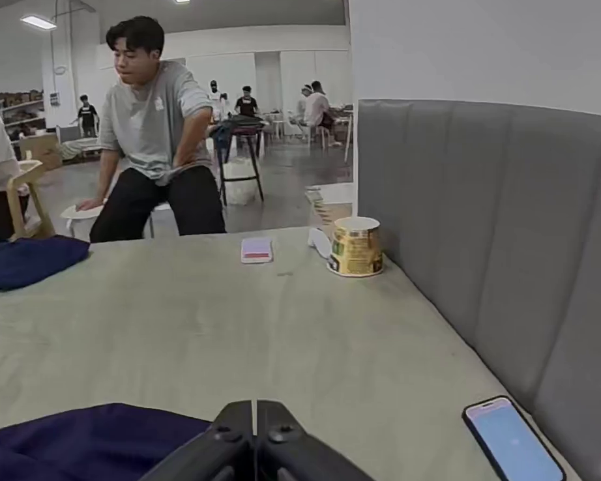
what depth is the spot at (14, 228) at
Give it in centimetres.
about 115.9 cm
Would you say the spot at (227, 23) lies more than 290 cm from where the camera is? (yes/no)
yes
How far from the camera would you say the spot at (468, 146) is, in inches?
about 20.9 in
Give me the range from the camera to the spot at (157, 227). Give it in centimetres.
about 149.2 cm
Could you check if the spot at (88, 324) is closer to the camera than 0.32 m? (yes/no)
no
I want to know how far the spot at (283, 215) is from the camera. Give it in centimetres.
about 298.5 cm
